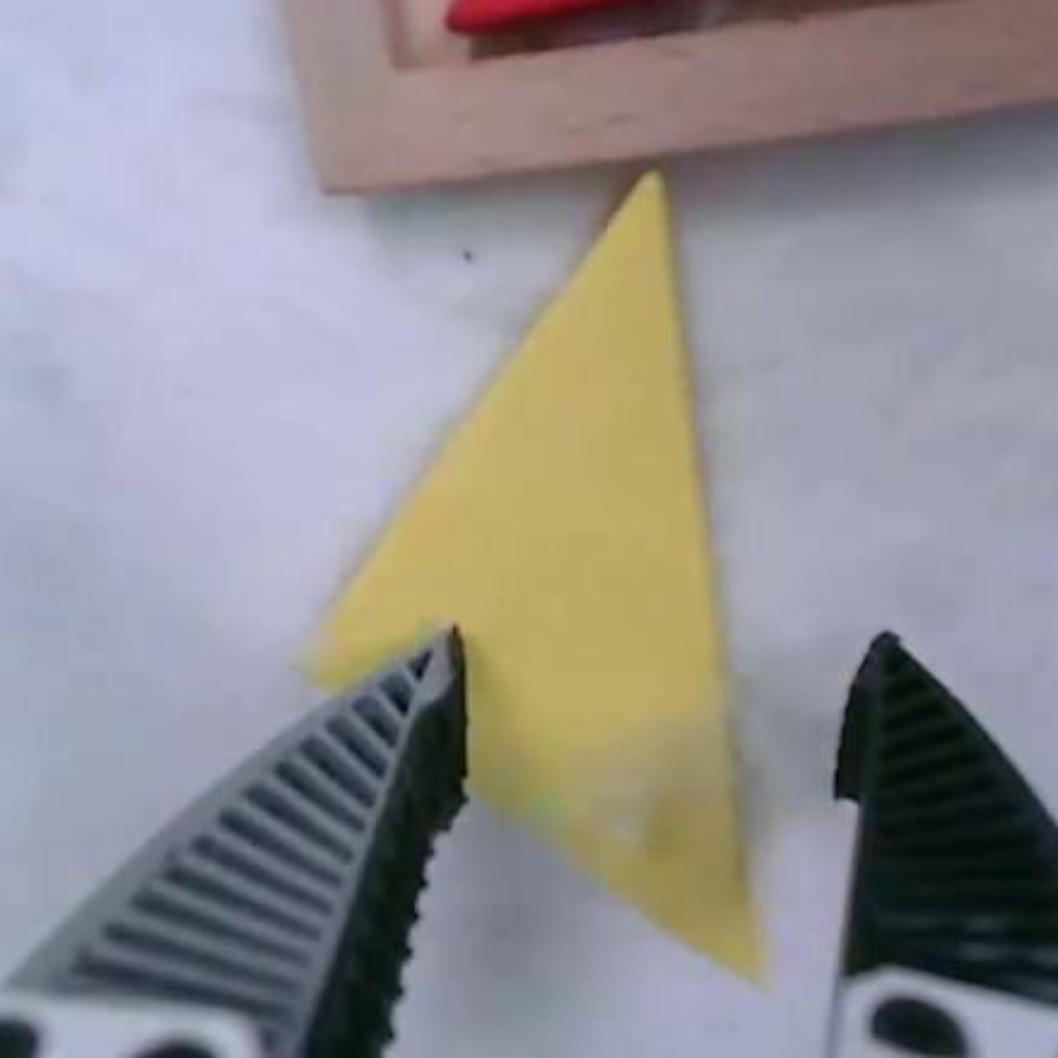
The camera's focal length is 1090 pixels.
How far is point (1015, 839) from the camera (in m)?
0.09
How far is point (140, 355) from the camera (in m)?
0.13
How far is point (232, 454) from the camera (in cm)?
13.5
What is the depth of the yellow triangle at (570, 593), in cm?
13.8
